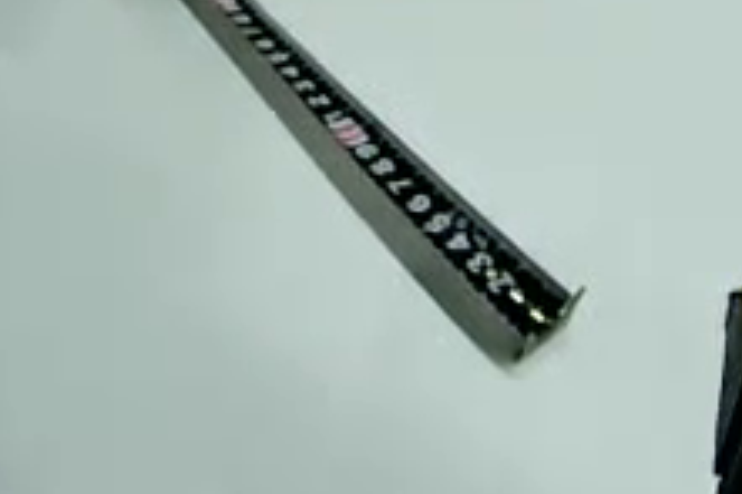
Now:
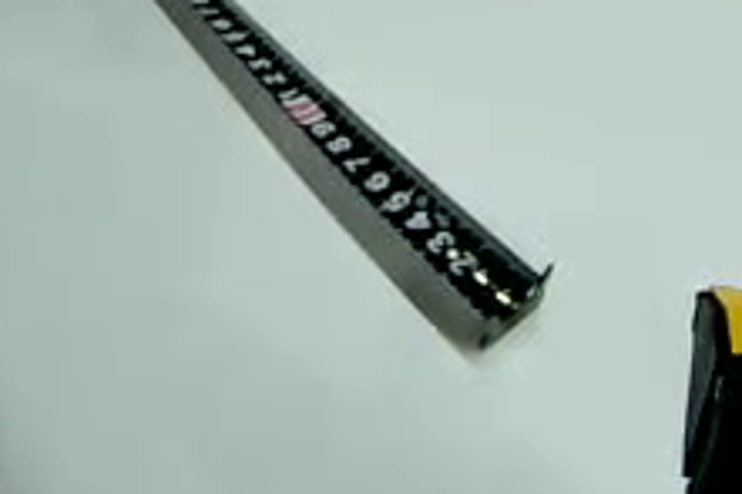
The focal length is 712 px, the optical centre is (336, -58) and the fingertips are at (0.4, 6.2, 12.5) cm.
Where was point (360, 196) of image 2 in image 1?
[403, 216]
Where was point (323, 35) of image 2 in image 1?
[365, 53]
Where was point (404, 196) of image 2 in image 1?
[445, 218]
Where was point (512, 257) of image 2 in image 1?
[546, 277]
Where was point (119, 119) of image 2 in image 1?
[162, 133]
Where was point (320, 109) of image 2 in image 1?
[364, 131]
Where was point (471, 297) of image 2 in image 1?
[508, 314]
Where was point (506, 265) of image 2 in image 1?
[540, 285]
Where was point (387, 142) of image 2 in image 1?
[428, 166]
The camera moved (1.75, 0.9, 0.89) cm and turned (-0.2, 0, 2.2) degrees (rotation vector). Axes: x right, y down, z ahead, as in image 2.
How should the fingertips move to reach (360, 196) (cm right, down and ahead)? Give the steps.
Match in image 1: (403, 216)
Lens distortion: significant, but it mostly cancels in the depth
Without the rotation = (403, 216) rotated by (0.2, 0, -2.2) degrees = (413, 210)
Disparity in x = 413 − 360 = 53 px
Pixels from centre = 413 − 336 = 77 px
Depth = (focal length × move right − pixels from centre × move ahead) ÷ disparity = (712 × 1.75 − 77 × 0.89) ÷ 53 = (1246 − 68.53) ÷ 53 = 1177.47 ÷ 53 = 22.2 cm
Right of the camera ≈ 0.8 cm
Down from the camera ≈ 8.3 cm
From the fingertips = (right, down, depth) − fingertips = (0.8, 8.3, 22.2) − (0.4, 6.2, 12.5) = (0.4, 2.1, 9.7) cm
Between the fingers? no
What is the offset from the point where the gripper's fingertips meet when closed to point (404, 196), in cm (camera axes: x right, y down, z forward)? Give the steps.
Match in image 1: (445, 218)
Lens distortion: too large to triangulate
Depth ≈ 20.9 cm
Right of the camera ≈ 2.1 cm
Down from the camera ≈ 7.8 cm
From the fingertips = (right, down, depth) − fingertips = (2.1, 7.8, 20.9) − (0.4, 6.2, 12.5) = (1.7, 1.6, 8.4) cm
Between the fingers? no
